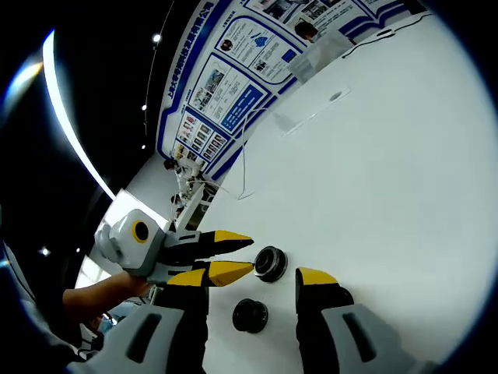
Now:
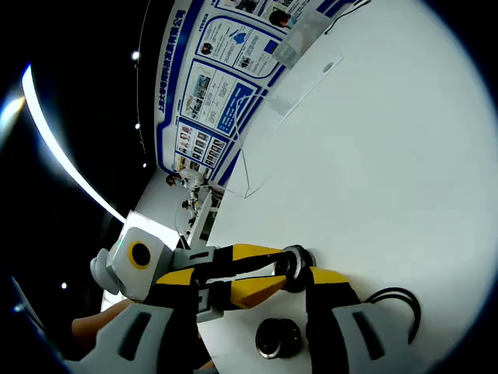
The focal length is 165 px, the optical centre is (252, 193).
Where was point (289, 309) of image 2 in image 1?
[264, 295]
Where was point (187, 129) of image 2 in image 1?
[192, 120]
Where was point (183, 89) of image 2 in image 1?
[195, 80]
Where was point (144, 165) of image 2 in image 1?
[143, 147]
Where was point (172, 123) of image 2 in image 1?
[178, 111]
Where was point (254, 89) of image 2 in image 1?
[264, 93]
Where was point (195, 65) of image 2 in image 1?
[212, 59]
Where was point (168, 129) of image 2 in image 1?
[173, 116]
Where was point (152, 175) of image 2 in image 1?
[149, 158]
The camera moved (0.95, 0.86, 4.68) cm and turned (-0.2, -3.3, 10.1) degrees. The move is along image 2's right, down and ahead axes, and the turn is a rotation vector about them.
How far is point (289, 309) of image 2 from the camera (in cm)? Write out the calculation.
Same point in image 1: (264, 295)
Lens distortion: too large to triangulate
Estimated depth: about 12.3 cm
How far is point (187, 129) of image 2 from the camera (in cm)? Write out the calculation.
Same point in image 1: (192, 120)
Lens distortion: too large to triangulate
Estimated depth: about 280.3 cm
